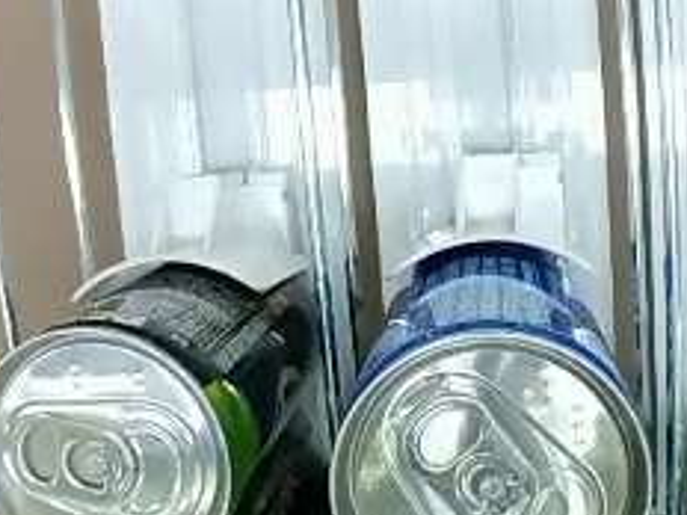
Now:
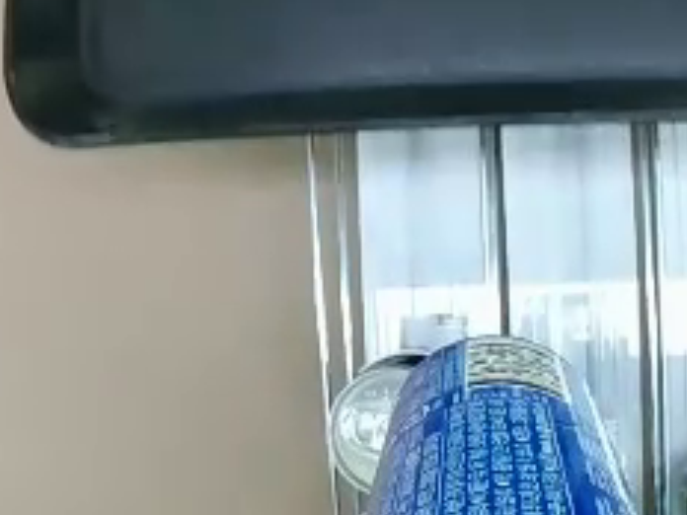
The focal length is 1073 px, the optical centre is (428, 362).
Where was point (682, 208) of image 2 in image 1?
out of view
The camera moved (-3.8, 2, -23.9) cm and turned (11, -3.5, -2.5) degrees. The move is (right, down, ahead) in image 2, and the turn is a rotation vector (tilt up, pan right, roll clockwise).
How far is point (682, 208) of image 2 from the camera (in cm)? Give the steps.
Match in image 1: out of view, so can't triangulate
Depth by eye ≈ 52.0 cm
